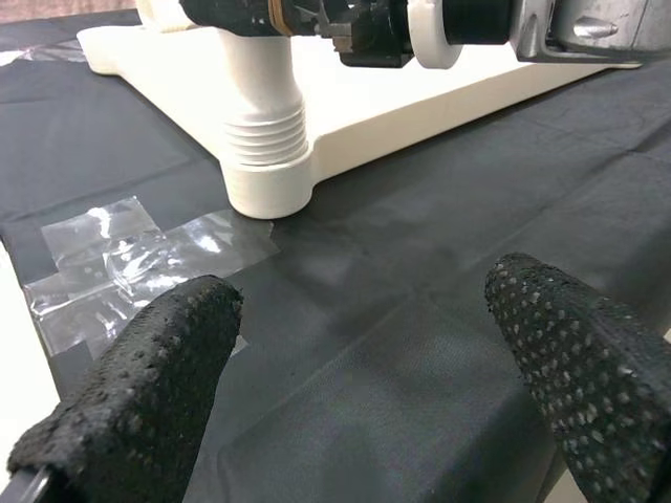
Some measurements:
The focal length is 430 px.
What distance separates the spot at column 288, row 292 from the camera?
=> 234 millimetres
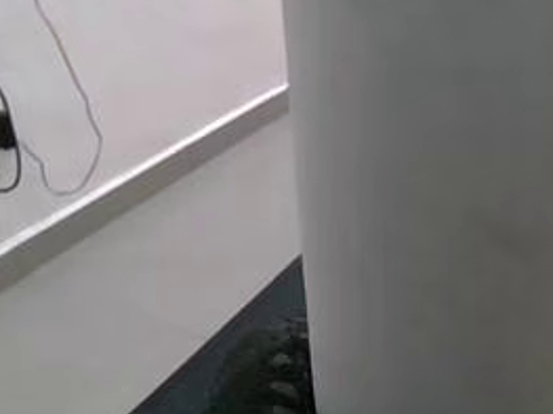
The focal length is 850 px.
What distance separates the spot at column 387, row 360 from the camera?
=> 61 millimetres
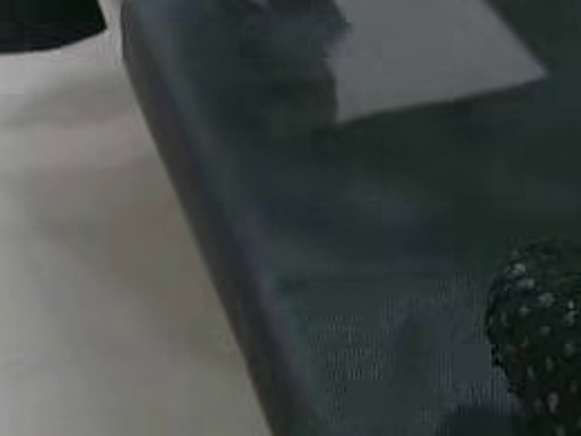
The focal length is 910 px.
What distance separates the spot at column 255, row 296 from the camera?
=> 157 millimetres
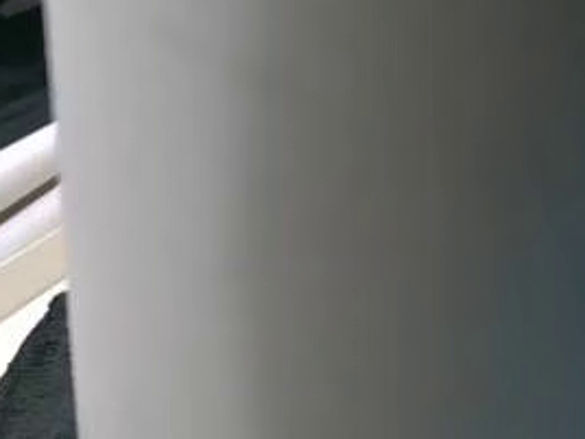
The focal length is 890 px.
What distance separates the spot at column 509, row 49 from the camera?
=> 45 millimetres
